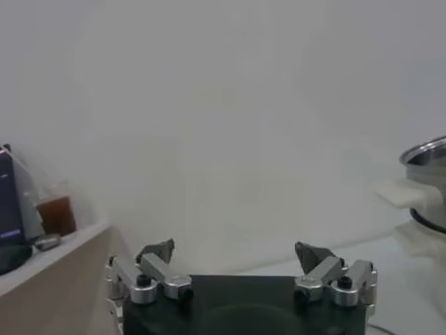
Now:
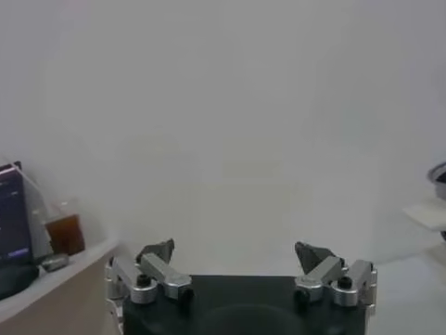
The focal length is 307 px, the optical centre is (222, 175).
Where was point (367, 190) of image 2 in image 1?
[349, 173]
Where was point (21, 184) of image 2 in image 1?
[11, 166]
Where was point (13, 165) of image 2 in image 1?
[2, 148]
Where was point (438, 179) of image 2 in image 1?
[409, 161]
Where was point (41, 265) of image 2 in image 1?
[34, 245]
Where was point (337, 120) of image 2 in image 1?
[322, 105]
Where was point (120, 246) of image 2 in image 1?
[111, 228]
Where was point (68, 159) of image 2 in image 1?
[57, 141]
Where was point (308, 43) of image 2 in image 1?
[294, 28]
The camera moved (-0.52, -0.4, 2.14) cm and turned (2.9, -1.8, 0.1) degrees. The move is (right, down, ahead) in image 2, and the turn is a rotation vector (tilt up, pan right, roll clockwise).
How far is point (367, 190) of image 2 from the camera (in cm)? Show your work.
Match in image 1: (349, 173)
Lens distortion: small
With the camera's turn undone = (349, 173) rotated by (-2.9, 1.8, -0.1) degrees = (361, 188)
Shift in x = 361 - 367 = -6 px, too small to triangulate
Depth by eye ~ 63.4 cm
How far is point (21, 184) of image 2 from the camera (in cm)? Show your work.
Match in image 1: (11, 166)
Lens distortion: small
With the camera's turn undone = (11, 166) rotated by (-2.9, 1.8, -0.1) degrees = (25, 182)
Shift in x = 25 - 21 = 4 px, too small to triangulate
Depth by eye ~ 72.1 cm
